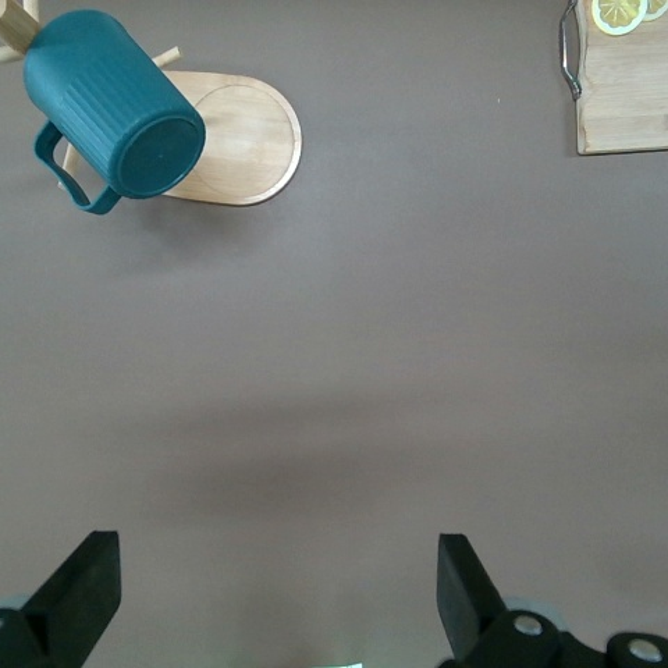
Up or down, going by the wrist camera, to point the end effector at the cup at pixel (118, 117)? -> Up
what depth is the cup at pixel (118, 117) at -> 32.6 centimetres
Work out how far left or right the cup at pixel (118, 117) is from the claw. -> 11.0 centimetres to the left
